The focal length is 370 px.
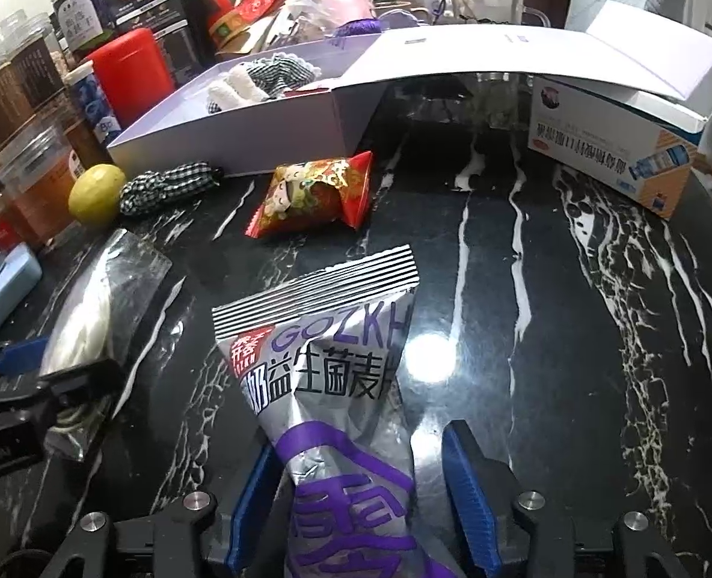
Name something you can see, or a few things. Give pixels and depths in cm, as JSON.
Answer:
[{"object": "medicine carton", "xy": [613, 149], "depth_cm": 18.2}]

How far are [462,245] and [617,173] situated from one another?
0.419 feet

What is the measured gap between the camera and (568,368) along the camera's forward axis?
0.424 ft

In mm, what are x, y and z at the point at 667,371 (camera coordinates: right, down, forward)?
(137, 31, 117)

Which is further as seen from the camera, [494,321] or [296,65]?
[296,65]

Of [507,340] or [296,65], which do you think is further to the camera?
[296,65]

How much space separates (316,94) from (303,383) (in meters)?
0.192

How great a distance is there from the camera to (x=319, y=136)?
0.771 feet

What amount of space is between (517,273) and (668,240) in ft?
0.376

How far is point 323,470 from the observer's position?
0.264ft

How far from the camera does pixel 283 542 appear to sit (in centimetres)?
10.5

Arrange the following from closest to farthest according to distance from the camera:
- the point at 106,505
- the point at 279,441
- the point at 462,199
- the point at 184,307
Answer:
the point at 279,441
the point at 106,505
the point at 184,307
the point at 462,199

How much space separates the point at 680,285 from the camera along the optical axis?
0.470 feet

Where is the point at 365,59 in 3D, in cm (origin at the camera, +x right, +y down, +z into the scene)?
(0.6, -17.6, 24.4)

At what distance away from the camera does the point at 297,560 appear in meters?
0.076

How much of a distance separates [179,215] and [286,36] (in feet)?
0.953

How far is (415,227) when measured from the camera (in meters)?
0.197

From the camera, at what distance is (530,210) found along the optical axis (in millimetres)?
194
